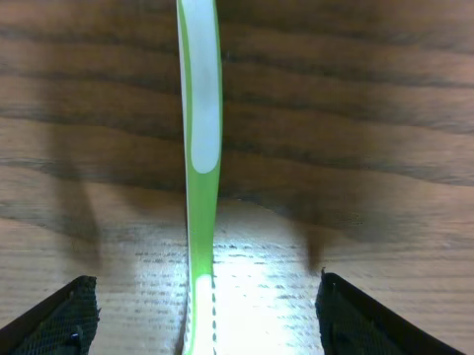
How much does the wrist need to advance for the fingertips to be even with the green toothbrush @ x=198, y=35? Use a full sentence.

The forward offset of the green toothbrush @ x=198, y=35 from the gripper's fingertips along the tool axis is 1.2 centimetres.

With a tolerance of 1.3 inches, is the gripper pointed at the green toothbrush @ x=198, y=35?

Nope

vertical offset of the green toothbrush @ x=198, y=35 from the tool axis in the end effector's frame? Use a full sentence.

In the gripper's frame, the vertical correction needed to align with the green toothbrush @ x=198, y=35 is 6.9 centimetres up.

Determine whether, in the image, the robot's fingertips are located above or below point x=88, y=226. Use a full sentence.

The robot's fingertips appear below point x=88, y=226 in the image.

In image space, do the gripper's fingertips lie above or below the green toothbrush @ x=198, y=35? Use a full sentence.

In the picture, the gripper's fingertips are below the green toothbrush @ x=198, y=35.

